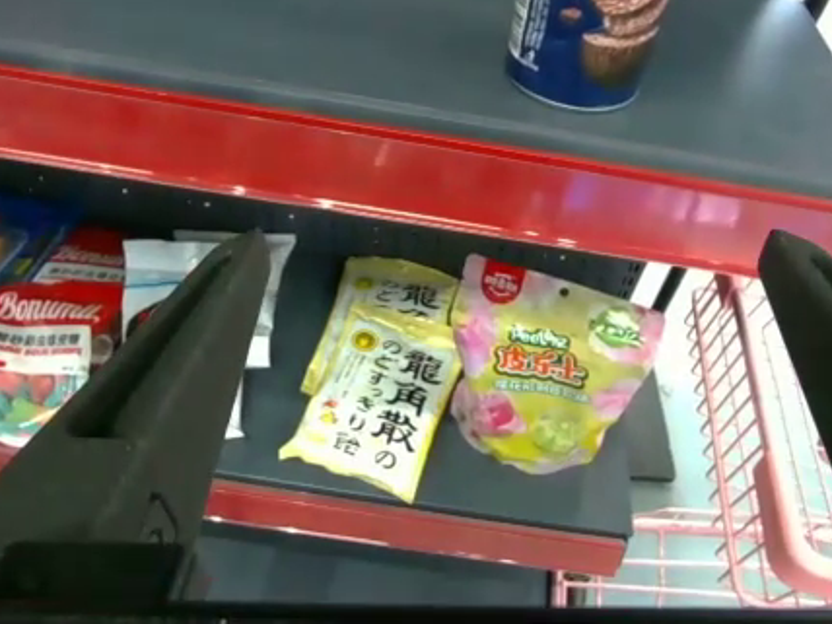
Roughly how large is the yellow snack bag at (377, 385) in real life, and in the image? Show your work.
Physical span ≈ 17.5 cm
Opposite edges: (347, 474), (402, 314)
Span in pixels = √((402 − 347)² + (474 − 314)²) = 169 px
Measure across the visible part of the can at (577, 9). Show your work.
Physical span ≈ 6.1 cm
Opposite edges: (516, 1), (660, 20)
Span in pixels = √((660 − 516)² + (20 − 1)²) = 145 px
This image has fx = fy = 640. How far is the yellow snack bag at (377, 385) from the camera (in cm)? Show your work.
Depth = focal length × physical span ÷ span in pixels = 640 × 17.5 ÷ 169 = 66.3 cm
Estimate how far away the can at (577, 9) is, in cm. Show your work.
Depth = focal length × physical span ÷ span in pixels = 640 × 6.1 ÷ 145 = 26.9 cm
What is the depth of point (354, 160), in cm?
27.5
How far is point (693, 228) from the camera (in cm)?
28.2
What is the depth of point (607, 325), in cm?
51.5
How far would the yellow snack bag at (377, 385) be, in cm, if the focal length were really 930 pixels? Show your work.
Depth = focal length × physical span ÷ span in pixels = 930 × 17.5 ÷ 169 = 96.3 cm
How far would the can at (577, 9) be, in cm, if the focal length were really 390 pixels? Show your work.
Depth = focal length × physical span ÷ span in pixels = 390 × 6.1 ÷ 145 = 16.4 cm
